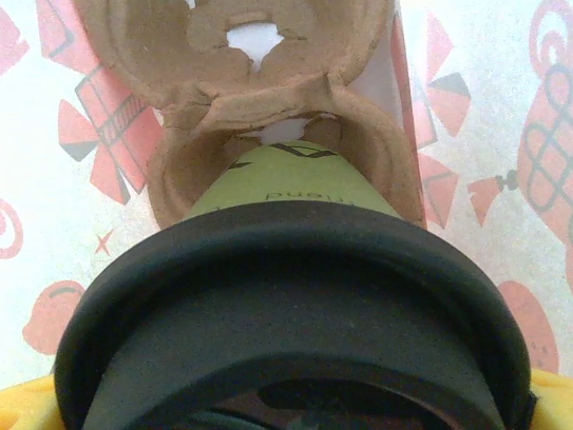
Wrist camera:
distance from camera to point (197, 41) (centimetres)?
Answer: 17.0 cm
For point (62, 367) and point (112, 21), which is farther from the camera?
Answer: point (112, 21)
Would point (247, 33) be more than 9 cm from the camera in this shot?
Answer: yes
Please tell me the depth of point (70, 392) as seen from the camera. In centimetres, please.
Answer: 7.6 cm
